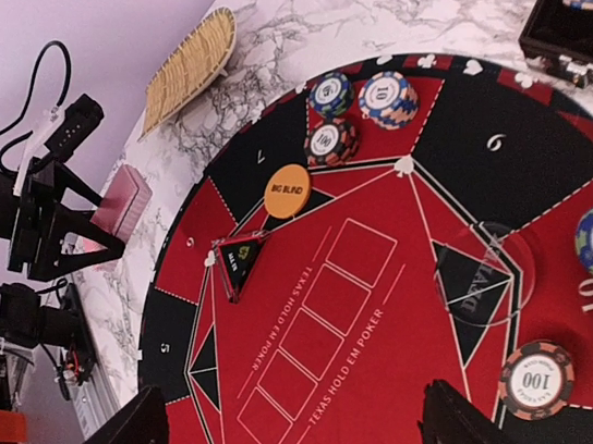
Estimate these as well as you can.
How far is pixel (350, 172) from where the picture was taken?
Pixel (350, 172) sits 28.7 cm from the camera.
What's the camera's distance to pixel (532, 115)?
Relative to the camera, pixel (532, 115) sits at a depth of 20.6 cm.
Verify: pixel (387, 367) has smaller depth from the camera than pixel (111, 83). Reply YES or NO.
YES
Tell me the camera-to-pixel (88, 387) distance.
The estimated depth of pixel (88, 387) from the camera is 45.6 cm.
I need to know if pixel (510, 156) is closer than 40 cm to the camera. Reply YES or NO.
YES
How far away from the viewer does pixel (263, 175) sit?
The z-distance from the camera to pixel (263, 175) is 34.8 cm.
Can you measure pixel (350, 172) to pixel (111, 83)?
Measured point to point, pixel (350, 172) and pixel (111, 83) are 52.4 cm apart.
